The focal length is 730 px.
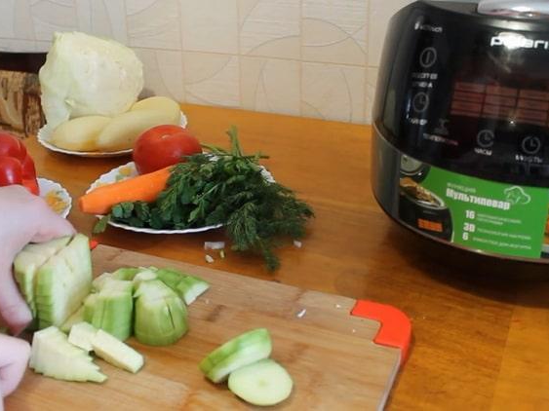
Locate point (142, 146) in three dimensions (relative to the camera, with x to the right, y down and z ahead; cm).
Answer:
(-19, -8, 103)

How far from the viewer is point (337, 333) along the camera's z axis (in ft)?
2.34

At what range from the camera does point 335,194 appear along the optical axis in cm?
103

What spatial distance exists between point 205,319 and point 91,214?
31cm

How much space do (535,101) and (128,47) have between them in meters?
0.87

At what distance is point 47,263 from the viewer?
0.72 m

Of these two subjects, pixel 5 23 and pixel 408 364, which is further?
pixel 5 23

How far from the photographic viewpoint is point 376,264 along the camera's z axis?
861 mm

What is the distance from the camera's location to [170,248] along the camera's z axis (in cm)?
91

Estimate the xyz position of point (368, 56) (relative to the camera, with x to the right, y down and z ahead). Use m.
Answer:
(0.15, -0.24, 1.21)

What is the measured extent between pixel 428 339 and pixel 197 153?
0.44 m

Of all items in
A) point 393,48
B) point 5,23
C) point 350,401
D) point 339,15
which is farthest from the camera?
point 5,23

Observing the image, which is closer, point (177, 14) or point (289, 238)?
point (289, 238)

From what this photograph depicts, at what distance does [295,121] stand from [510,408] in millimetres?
741

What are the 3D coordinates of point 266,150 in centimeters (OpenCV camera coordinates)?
(-1, -9, 118)

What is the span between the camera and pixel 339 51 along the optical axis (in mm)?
1221

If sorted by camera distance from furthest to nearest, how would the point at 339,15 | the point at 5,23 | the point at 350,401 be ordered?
the point at 5,23
the point at 339,15
the point at 350,401

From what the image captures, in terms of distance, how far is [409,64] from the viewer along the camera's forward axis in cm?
76

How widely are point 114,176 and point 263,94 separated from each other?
0.36 metres

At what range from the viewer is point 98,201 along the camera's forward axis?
0.93 meters

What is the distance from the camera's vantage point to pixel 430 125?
73 centimetres

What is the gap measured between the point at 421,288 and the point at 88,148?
601 millimetres

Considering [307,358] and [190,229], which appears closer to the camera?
[307,358]
